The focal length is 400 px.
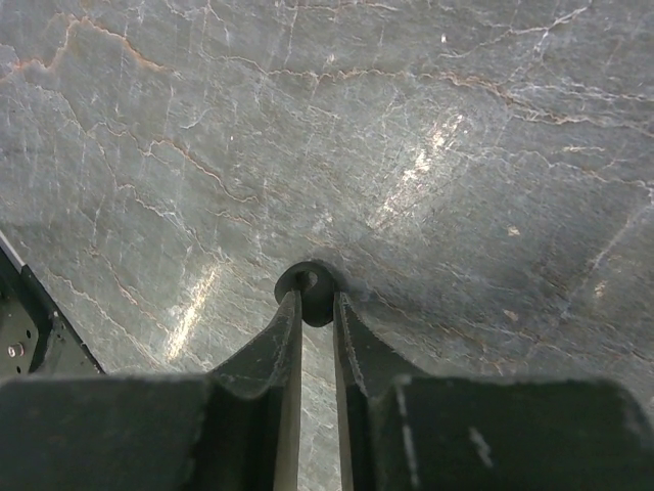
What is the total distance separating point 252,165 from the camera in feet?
0.548

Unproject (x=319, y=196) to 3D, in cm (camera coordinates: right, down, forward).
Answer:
(-0.2, -1.9, 15.3)

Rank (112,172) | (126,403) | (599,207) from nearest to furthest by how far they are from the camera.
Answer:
1. (126,403)
2. (599,207)
3. (112,172)

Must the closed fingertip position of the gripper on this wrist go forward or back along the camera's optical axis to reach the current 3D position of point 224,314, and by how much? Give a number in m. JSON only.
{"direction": "forward", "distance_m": 0.040}

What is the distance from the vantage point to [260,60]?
0.518 feet

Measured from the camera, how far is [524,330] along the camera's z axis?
12.3 centimetres

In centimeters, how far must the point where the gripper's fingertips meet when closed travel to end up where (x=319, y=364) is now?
3.2

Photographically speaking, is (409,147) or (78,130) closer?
(409,147)

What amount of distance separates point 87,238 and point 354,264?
0.588 ft

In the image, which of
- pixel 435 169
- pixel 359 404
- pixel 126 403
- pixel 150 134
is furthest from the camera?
pixel 150 134

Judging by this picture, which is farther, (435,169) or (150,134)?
(150,134)

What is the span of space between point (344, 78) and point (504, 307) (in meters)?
0.094

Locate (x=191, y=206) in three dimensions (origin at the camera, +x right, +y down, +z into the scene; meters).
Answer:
(-0.063, -0.019, 0.189)

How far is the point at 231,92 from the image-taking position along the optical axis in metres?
0.167

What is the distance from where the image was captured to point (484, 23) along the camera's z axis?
0.380ft

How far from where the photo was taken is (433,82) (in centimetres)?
12.6

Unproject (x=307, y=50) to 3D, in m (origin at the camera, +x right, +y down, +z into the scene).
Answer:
(-0.007, -0.072, 0.147)

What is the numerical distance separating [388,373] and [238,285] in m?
0.117

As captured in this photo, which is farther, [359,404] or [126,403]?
[359,404]

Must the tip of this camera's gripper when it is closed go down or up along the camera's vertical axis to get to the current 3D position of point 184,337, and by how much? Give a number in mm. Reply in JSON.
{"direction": "down", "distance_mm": 26}

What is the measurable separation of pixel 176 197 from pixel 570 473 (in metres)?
0.192

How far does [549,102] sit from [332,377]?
0.123m

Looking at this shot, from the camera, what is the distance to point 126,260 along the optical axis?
22.2 cm

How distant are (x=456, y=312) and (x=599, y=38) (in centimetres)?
8.6

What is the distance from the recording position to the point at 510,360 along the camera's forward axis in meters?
0.126

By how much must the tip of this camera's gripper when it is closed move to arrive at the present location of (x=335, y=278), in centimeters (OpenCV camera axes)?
(0.6, -0.8, 0.6)

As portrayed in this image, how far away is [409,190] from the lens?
135 millimetres
